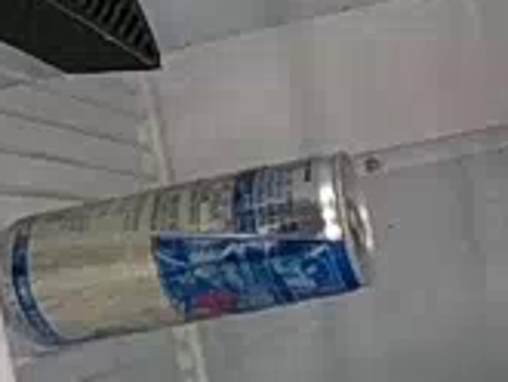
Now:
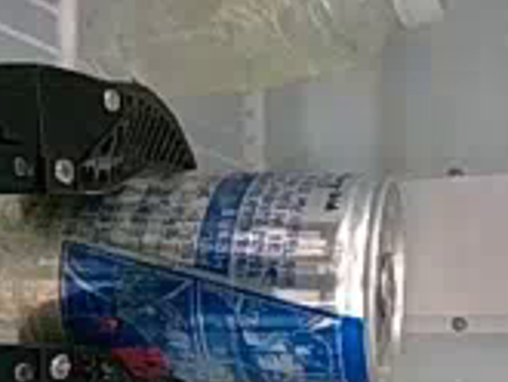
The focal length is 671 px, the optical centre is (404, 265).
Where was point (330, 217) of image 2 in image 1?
moved
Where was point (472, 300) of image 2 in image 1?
[383, 131]
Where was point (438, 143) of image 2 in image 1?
out of view
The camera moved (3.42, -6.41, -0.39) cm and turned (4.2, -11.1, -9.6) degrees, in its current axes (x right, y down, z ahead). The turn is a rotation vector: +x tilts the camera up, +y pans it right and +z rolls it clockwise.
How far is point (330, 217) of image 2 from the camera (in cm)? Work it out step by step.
Same point in image 1: it moved, so can't triangulate
Depth ≈ 14.1 cm
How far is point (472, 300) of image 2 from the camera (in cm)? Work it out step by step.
Same point in image 1: (383, 131)
Lens distortion: small
With the camera's turn undone = (383, 131) rotated by (-4.2, 11.1, 9.6) degrees = (532, 189)
Disparity in y = 189 - 300 = -111 px
Pixels from centre = 189 - 265 = -76 px
Depth = (focal length · move down - pixels from centre · move ahead) / disparity = (671 · (-6.41) - (-76) · (-0.39)) / (-111) = (-4301.11 - 29.64) / (-111) = -4330.75 / (-111) = 39.0 cm
